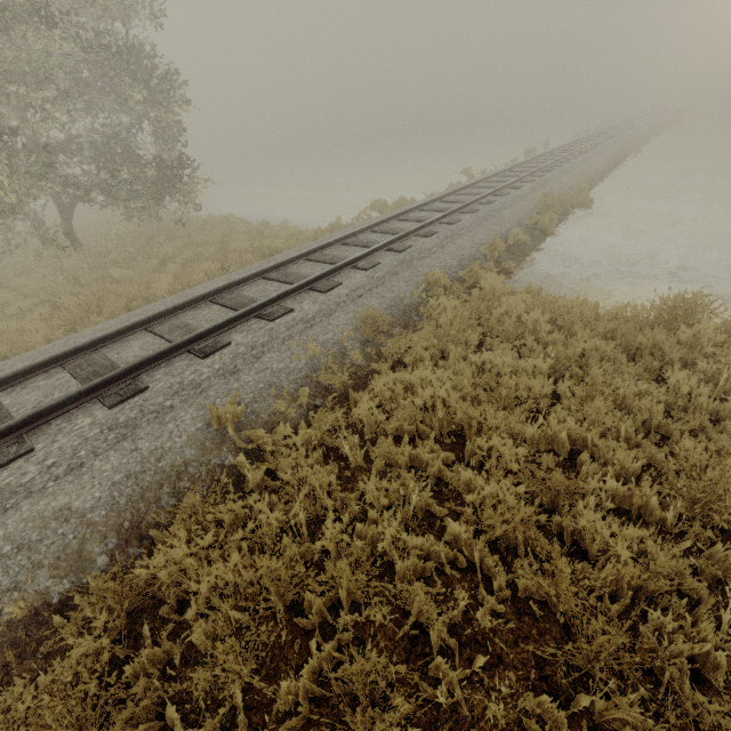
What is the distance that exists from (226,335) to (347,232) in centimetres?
659

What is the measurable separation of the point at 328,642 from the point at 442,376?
3526mm

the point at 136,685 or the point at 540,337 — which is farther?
the point at 540,337

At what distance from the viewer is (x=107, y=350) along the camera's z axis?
6316mm

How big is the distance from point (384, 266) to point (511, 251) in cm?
388

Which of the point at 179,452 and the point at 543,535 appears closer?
the point at 543,535

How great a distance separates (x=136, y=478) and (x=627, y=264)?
445 inches

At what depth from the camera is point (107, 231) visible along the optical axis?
14773mm

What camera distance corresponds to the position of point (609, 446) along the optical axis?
446 centimetres

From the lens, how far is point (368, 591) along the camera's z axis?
11.0ft

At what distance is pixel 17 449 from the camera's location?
4297mm

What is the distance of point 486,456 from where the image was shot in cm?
420

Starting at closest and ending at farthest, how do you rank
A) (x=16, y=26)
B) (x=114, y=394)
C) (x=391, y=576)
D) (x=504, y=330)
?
(x=391, y=576) → (x=114, y=394) → (x=504, y=330) → (x=16, y=26)

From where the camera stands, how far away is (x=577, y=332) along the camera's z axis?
20.4ft

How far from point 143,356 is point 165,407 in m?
1.07

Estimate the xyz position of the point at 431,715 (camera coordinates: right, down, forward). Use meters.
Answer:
(0.47, 2.51, 2.62)

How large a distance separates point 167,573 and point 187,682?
0.80 metres

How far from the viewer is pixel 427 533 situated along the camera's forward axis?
3.58 metres

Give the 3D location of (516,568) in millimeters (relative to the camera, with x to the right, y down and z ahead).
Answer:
(1379, 1847, 3330)

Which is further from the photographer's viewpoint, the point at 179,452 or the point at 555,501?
the point at 179,452

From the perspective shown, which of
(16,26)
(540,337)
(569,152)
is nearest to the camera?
(540,337)
